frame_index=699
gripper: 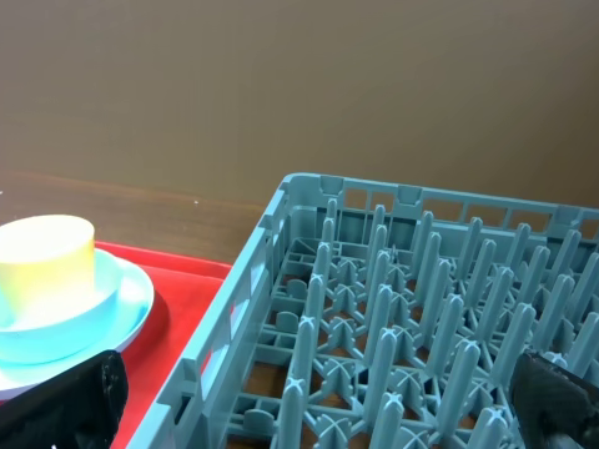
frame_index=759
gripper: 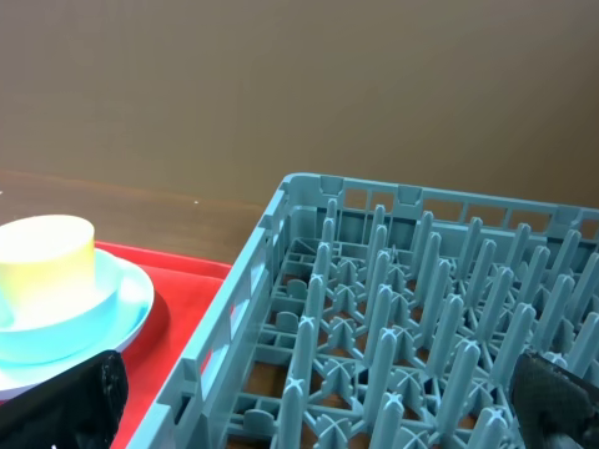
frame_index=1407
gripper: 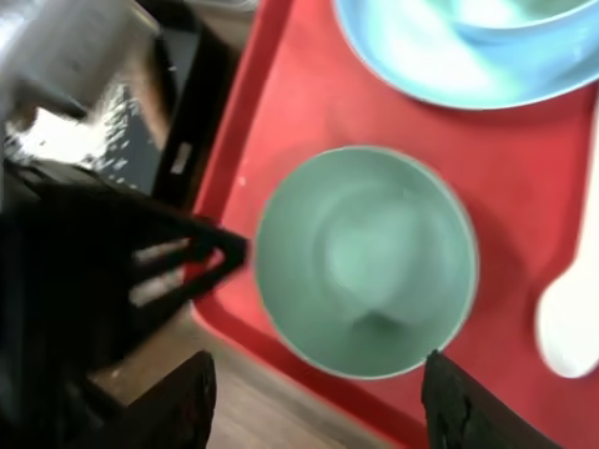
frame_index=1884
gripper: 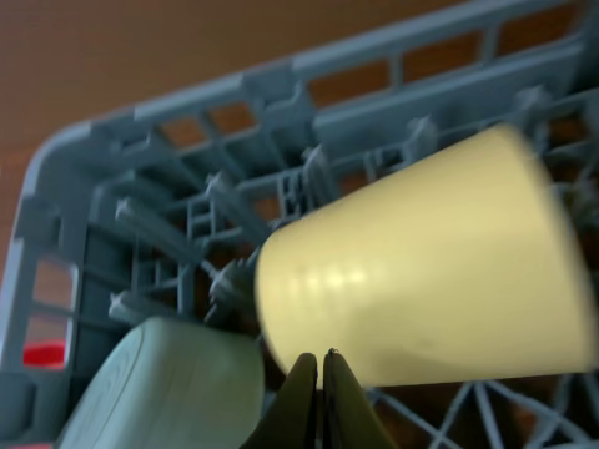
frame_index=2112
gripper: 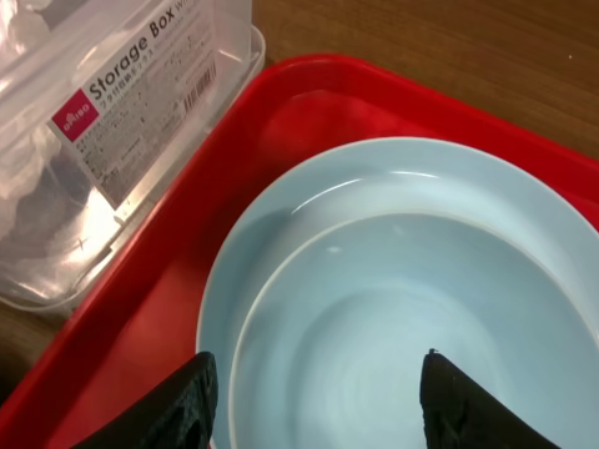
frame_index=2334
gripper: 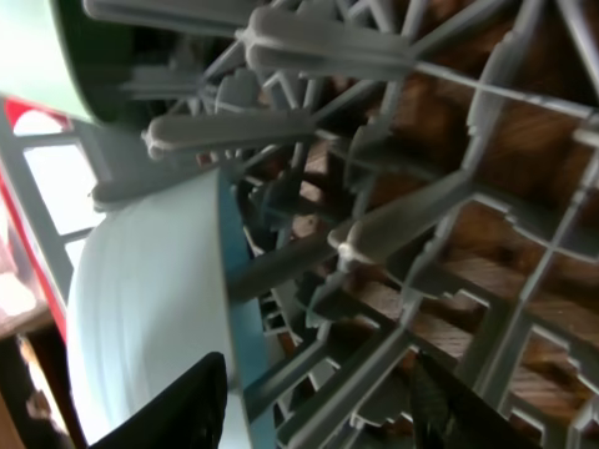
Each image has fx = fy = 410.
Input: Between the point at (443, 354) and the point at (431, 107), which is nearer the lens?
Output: point at (431, 107)
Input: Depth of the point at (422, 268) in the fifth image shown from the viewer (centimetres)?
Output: 18.8
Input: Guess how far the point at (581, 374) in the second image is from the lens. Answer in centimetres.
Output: 32.3
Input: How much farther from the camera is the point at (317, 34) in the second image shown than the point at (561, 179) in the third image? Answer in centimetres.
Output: 31.9
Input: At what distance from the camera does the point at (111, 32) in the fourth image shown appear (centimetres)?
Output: 42.7
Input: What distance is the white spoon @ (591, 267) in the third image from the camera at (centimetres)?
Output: 19.0
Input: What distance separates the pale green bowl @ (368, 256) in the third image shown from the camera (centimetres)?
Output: 24.8
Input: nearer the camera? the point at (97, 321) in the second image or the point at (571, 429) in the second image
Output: point at (571, 429) in the second image
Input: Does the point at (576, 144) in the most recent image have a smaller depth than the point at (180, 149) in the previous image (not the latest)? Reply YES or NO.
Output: YES.
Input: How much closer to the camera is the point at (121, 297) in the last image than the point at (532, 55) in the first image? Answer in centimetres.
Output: 35.9
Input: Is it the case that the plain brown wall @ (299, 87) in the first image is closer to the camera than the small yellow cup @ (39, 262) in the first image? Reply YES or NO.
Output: NO.
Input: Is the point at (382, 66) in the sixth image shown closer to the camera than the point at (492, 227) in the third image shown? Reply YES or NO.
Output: YES.
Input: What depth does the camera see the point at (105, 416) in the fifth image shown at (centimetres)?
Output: 16.0
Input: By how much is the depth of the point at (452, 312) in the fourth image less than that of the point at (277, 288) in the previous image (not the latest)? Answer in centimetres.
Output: 7.2
